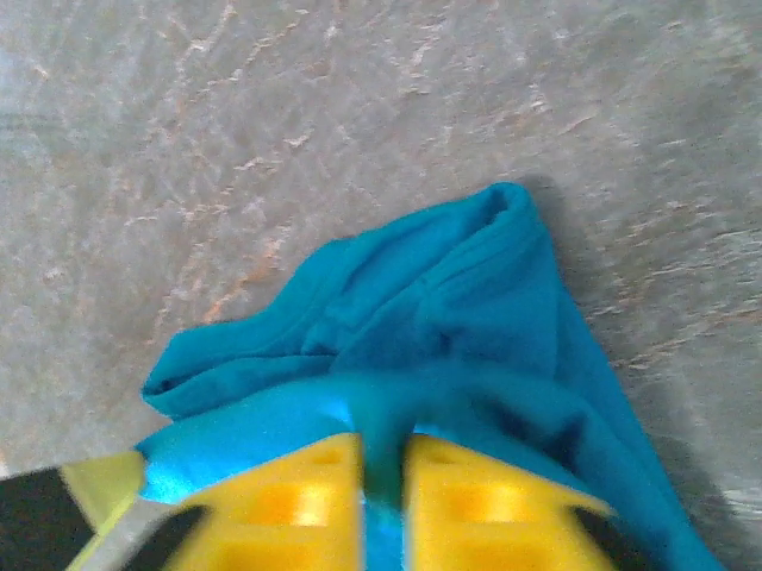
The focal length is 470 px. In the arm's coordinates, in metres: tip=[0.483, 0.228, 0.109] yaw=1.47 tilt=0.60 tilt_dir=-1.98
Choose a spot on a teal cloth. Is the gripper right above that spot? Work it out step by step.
Teal cloth: at (435, 324)
Spot straight below the gripper: (506, 340)
Offset right in the picture ≈ -0.024 m
Offset up in the picture ≈ 0.002 m
Picture right, in the arm's axes = (cos(yaw), sin(yaw)) = (cos(1.47), sin(1.47)) = (0.101, 0.995)
Picture up, in the arm's axes = (-sin(yaw), cos(yaw)) = (-0.995, 0.101)
Move = offset right * picture right + offset up * picture up = -0.024 * (0.101, 0.995) + 0.002 * (-0.995, 0.101) = (-0.004, -0.024) m
Target = tip + move = (0.483, 0.228) + (-0.004, -0.024) = (0.479, 0.204) m
Length of the move = sqrt((-0.004)^2 + (-0.024)^2) = 0.024 m
Lined up (within 0.02 m)? 0.024 >= 0.02, so no
